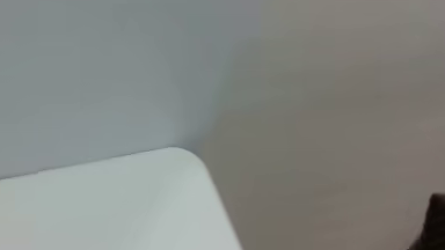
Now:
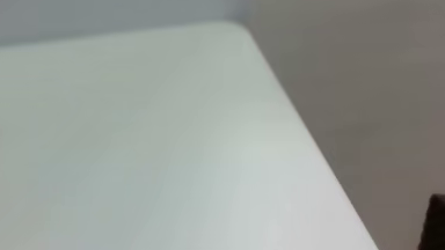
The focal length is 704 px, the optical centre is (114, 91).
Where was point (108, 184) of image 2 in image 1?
out of view
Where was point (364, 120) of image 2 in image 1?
[324, 187]
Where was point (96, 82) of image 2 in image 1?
[28, 246]
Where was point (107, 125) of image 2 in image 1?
out of view
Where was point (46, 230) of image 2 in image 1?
out of view
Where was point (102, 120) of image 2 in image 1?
out of view
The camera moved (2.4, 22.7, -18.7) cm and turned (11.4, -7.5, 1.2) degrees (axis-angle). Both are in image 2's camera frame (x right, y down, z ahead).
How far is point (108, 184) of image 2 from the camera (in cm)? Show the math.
Same point in image 1: out of view, so can't triangulate
Depth by eye ≈ 56.9 cm
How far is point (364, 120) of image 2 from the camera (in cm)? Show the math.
Same point in image 1: (324, 187)
Lens distortion: small
Corrected for the turn = (324, 187) rotated by (-11.4, 7.5, -1.2) degrees = (447, 339)
Disparity in y = 339 - 120 = 219 px
Pixels from centre = 339 - 91 = 248 px
Depth = (focal length × move down - pixels from centre × move ahead) / disparity = (704 × 22.7 - 248 × (-18.7)) / 219 = (15980.8 - (-4637.6)) / 219 = 20618.4 / 219 = 94.1 cm
